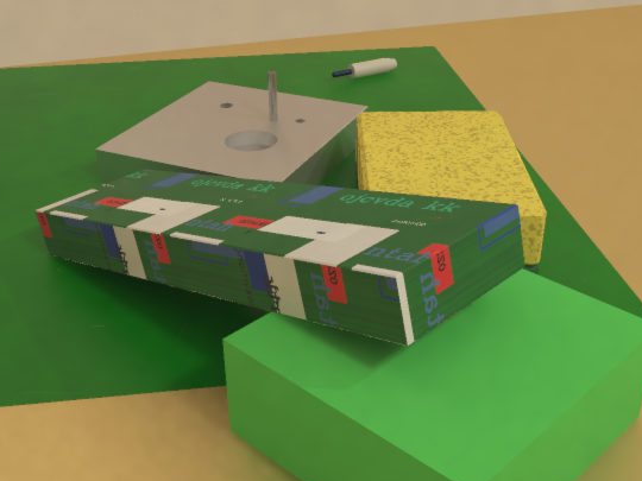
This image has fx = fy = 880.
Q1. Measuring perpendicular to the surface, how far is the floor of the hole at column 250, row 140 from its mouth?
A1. 0.8 cm

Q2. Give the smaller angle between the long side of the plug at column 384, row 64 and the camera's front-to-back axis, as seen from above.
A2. 63°

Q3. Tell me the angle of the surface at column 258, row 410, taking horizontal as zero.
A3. 90°

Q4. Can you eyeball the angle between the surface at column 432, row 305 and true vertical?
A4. 14°

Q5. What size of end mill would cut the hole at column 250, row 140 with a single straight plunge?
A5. 2.7 cm

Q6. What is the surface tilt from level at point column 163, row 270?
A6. 90°

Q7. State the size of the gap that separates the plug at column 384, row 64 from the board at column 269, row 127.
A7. 7.5 cm

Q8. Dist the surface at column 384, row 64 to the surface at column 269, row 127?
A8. 15.3 cm

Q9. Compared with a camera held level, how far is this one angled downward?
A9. 29°

